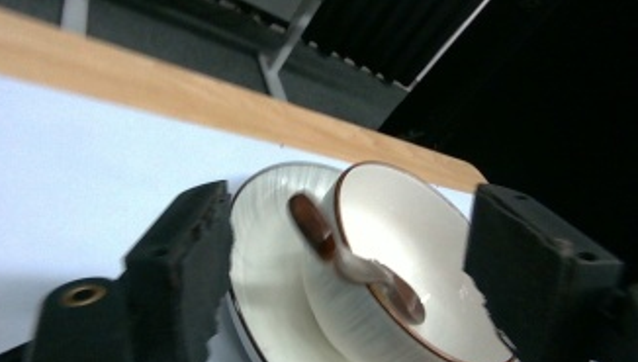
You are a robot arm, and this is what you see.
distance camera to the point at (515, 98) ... 1.27 m
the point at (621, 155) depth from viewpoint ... 1.07 m
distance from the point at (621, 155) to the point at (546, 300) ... 1.23 m
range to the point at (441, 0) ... 2.29 m
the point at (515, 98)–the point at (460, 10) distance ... 1.33 m
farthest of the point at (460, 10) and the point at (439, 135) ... The point at (460, 10)
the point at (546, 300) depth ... 0.08 m
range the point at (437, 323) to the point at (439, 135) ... 1.27 m
